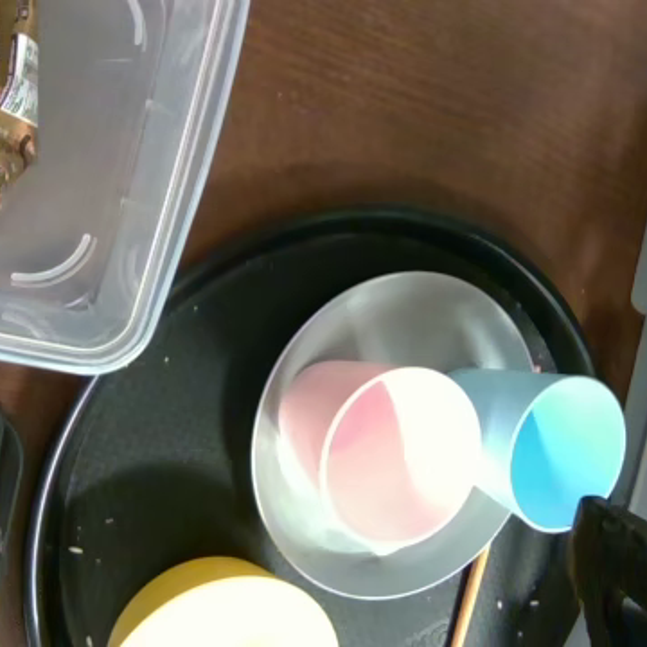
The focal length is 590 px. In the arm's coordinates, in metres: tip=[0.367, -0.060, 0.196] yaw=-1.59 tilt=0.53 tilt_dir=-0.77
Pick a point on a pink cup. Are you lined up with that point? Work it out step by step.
Pink cup: pixel (383, 487)
Going straight down, the gripper lands at: (133, 361)
Gap right in the picture: about 0.098 m
Gap up in the picture: about -0.051 m
Picture right, in the arm's axes = (cos(yaw), sin(yaw)) = (cos(-1.59), sin(-1.59)) = (-0.019, -1.000)
Picture up, in the arm's axes = (-sin(yaw), cos(yaw)) = (1.000, -0.019)
Move = gap right * picture right + gap up * picture up = 0.098 * (-0.019, -1.000) + (-0.051) * (1.000, -0.019) = (-0.053, -0.097) m
Goal = tip + move = (0.367, -0.060) + (-0.053, -0.097) = (0.314, -0.157) m
Length of the move = sqrt((-0.053)^2 + (-0.097)^2) = 0.111 m
Lined up (within 0.02 m)? 0.111 >= 0.02, so no
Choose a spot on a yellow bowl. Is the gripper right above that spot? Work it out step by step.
Yellow bowl: pixel (214, 602)
Going straight down, the gripper lands at: (133, 361)
Gap right in the picture: about 0.029 m
Gap up in the picture: about -0.106 m
Picture right, in the arm's axes = (cos(yaw), sin(yaw)) = (cos(-1.59), sin(-1.59)) = (-0.019, -1.000)
Picture up, in the arm's axes = (-sin(yaw), cos(yaw)) = (1.000, -0.019)
Move = gap right * picture right + gap up * picture up = 0.029 * (-0.019, -1.000) + (-0.106) * (1.000, -0.019) = (-0.107, -0.027) m
Goal = tip + move = (0.367, -0.060) + (-0.107, -0.027) = (0.260, -0.087) m
Length of the move = sqrt((-0.107)^2 + (-0.027)^2) = 0.110 m
Lined up (within 0.02 m)? 0.110 >= 0.02, so no
